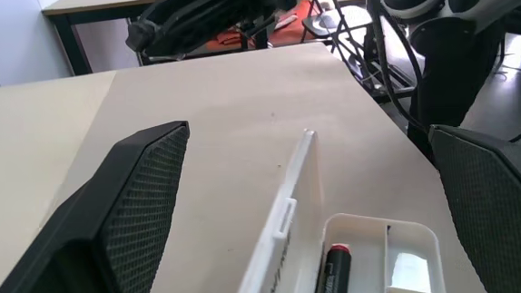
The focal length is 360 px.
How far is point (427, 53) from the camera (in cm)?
38.5
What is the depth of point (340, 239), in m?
0.288
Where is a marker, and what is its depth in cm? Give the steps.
Pixel: (337, 266)
Edge pixels: (323, 286), (347, 288)
Size in the image = sqrt((347 - 323)**2 + (288 - 286)**2) = 24 px
Physical size ~ 1.6 cm
Distance from the camera = focal length * physical size / size in the image = 360 * 1.6 / 24 = 24.0 cm
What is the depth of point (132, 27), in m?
0.225
